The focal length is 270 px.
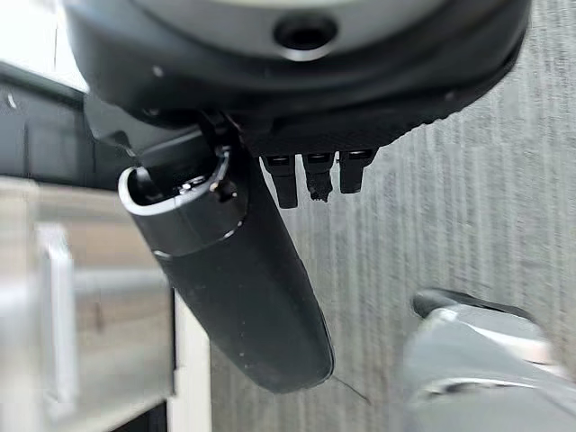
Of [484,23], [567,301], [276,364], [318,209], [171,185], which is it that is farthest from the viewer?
[318,209]

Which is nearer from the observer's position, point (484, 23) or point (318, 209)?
point (484, 23)

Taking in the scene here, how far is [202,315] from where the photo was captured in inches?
2.94

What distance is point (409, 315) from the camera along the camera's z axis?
0.596 m

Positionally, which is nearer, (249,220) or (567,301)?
(249,220)

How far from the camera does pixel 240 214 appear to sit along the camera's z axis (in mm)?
63

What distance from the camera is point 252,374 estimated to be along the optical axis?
0.092 m

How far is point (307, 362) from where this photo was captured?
3.68 inches

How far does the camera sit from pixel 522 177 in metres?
0.539

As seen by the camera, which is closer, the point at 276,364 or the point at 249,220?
the point at 249,220

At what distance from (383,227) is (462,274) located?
18.5 cm

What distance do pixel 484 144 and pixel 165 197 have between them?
695 millimetres

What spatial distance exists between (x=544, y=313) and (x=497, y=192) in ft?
0.809

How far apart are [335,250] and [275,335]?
62.3cm

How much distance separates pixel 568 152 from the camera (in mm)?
506

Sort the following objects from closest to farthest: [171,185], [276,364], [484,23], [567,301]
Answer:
[484,23] < [171,185] < [276,364] < [567,301]

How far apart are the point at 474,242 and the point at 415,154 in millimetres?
233

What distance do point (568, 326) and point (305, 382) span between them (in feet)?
2.159

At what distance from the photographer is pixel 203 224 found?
6.0cm

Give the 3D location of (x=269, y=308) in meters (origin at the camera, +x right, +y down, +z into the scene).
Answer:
(-0.005, 0.023, 0.077)

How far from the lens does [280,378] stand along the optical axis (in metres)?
0.095

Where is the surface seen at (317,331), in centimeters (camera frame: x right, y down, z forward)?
(1.0, 3.6, 9.2)

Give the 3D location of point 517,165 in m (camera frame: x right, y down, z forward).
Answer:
(0.461, -0.122, 0.543)
